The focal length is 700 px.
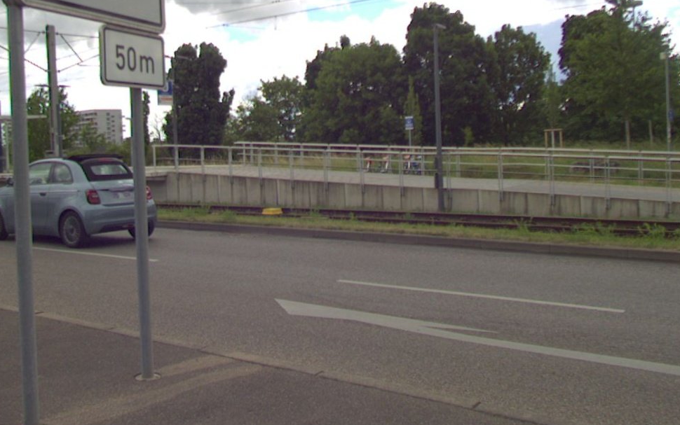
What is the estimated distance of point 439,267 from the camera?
9202 mm

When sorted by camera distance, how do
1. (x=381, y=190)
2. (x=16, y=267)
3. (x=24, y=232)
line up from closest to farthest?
(x=16, y=267), (x=24, y=232), (x=381, y=190)

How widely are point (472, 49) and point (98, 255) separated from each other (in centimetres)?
3771

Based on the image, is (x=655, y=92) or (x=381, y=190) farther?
(x=655, y=92)

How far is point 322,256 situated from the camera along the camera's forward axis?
10.2m

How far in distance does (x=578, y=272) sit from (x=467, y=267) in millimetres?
1290

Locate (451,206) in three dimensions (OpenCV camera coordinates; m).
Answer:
(2.80, -0.18, 18.38)

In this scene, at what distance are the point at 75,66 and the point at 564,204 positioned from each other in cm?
2278

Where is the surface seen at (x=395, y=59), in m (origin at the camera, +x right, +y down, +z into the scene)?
(3.53, -9.64, 45.05)

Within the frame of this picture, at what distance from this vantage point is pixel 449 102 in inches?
1697

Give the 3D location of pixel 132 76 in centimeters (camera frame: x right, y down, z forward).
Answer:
(-124, -78, 401)

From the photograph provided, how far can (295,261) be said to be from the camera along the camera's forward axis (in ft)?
32.0

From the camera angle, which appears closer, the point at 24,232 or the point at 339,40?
the point at 24,232

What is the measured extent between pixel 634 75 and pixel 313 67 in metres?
24.9

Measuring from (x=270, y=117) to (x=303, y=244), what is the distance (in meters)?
32.1

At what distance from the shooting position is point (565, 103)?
4128 centimetres

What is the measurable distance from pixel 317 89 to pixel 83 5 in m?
44.4

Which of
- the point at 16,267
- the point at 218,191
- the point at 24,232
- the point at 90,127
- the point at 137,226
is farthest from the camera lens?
the point at 90,127

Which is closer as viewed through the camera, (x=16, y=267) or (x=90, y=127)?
(x=16, y=267)

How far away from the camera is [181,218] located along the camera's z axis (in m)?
11.6

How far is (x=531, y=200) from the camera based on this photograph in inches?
683

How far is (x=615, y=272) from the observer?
8754 mm

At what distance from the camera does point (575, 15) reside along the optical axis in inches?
1764
